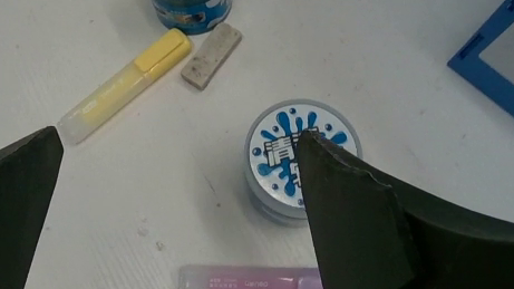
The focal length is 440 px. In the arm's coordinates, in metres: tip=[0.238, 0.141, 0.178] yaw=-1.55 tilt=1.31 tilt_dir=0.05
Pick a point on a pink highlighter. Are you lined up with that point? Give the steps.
Pink highlighter: pixel (204, 286)
Where the gripper would land, going straight down: (209, 215)
Error right in the picture ≈ -0.003 m
Error up in the picture ≈ -0.045 m
Picture right, in the arm's axes = (cos(yaw), sin(yaw)) = (cos(-1.55), sin(-1.55)) = (0.021, -1.000)
Picture up, in the arm's axes = (-sin(yaw), cos(yaw)) = (1.000, 0.021)
Move = error right × picture right + error up × picture up = -0.003 × (0.021, -1.000) + (-0.045) × (1.000, 0.021) = (-0.045, 0.002) m
New position = tip + move = (0.238, 0.141) + (-0.045, 0.002) = (0.193, 0.143) m
Distance to move = √((-0.045)² + 0.002²) = 0.045 m
Lined up (within 0.02 m)? 0.045 ≥ 0.02, so no
